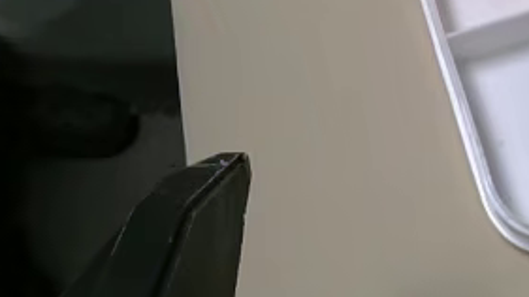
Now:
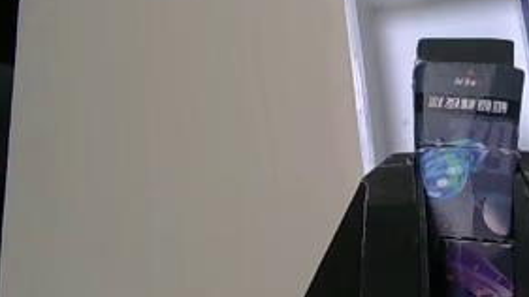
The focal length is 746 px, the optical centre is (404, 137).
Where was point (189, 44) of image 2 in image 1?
[322, 109]
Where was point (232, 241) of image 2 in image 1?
[384, 254]
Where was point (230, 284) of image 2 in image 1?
[388, 287]
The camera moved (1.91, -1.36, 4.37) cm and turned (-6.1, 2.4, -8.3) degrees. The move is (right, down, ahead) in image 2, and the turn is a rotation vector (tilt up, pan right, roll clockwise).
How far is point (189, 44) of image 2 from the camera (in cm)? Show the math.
Same point in image 1: (322, 109)
Lens distortion: small
Without the rotation = (322, 109) rotated by (6.1, -2.4, 8.3) degrees = (300, 15)
Parallax in x = 300 − 189 = 111 px
Pixels from centre = 300 − 404 = -104 px
Depth = (focal length × move right − pixels from centre × move ahead) / parallax = (746 × 1.91 − (-104) × 4.37) / 111 = (1424.86 − (-454.48)) / 111 = 1879.34 / 111 = 16.9 cm
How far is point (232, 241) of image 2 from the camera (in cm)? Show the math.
Same point in image 1: (384, 254)
Lens distortion: small
Without the rotation = (384, 254) rotated by (6.1, -2.4, 8.3) degrees = (342, 168)
Parallax in x = 342 − 232 = 110 px
Pixels from centre = 342 − 404 = -62 px
Depth = (focal length × move right − pixels from centre × move ahead) / parallax = (746 × 1.91 − (-62) × 4.37) / 110 = (1424.86 − (-270.94)) / 110 = 1695.8 / 110 = 15.4 cm
